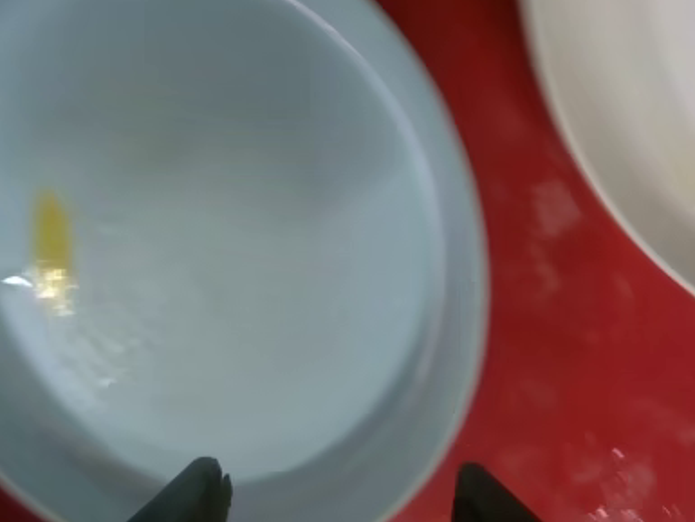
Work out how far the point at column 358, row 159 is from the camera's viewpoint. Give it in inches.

About 6.0 in.

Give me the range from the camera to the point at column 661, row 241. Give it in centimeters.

Roughly 12.7 cm from the viewpoint.

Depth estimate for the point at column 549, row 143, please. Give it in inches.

Looks like 5.6 in.

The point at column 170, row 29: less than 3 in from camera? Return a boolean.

false

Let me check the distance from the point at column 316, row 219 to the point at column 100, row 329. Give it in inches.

Just about 3.3 in.

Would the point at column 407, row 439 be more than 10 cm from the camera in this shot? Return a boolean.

true

